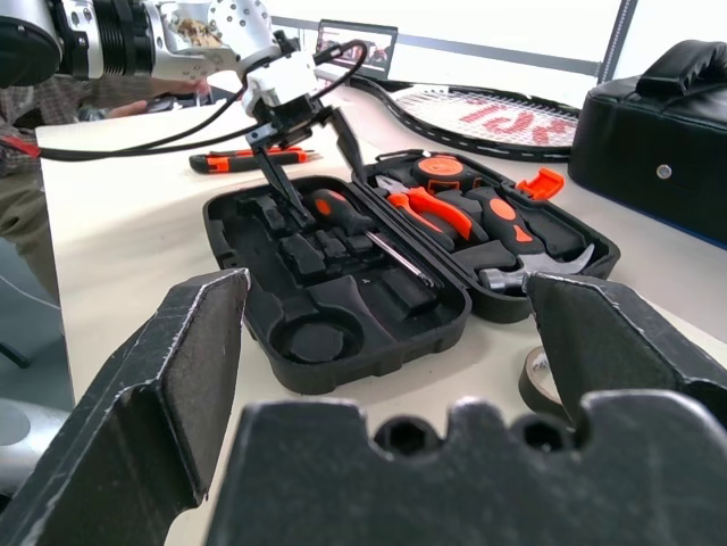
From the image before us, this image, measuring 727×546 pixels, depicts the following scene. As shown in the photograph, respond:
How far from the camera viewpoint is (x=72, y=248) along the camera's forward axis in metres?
0.389

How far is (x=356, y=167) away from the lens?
43.9 cm

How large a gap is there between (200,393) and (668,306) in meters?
0.377

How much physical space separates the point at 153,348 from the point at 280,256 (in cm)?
30.5

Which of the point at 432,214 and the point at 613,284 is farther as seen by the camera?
the point at 432,214

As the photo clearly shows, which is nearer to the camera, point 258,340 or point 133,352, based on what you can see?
point 133,352

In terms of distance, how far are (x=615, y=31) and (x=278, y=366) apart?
927mm

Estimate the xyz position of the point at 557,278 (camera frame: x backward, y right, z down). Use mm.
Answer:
(-90, 40, 2)

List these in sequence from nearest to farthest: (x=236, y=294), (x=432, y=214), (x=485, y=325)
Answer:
(x=236, y=294) → (x=485, y=325) → (x=432, y=214)

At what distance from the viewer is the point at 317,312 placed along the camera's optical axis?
297mm

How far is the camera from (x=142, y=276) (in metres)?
0.357

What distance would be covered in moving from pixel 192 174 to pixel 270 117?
18.6 cm

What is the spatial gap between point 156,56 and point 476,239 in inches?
11.76

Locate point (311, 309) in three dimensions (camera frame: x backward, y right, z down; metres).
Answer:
(-0.300, -0.031, 0.029)

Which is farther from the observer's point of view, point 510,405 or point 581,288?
point 510,405

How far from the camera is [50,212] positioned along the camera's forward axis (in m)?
0.443

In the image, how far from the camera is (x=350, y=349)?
0.269 meters

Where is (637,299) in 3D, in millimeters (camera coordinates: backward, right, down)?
(-72, 45, 5)

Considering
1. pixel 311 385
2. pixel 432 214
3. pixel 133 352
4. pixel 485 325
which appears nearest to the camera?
pixel 133 352

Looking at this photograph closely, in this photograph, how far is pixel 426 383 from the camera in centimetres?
27.2

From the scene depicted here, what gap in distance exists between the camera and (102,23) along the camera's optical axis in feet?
1.090

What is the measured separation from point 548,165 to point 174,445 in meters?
0.587

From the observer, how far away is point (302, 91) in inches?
14.25
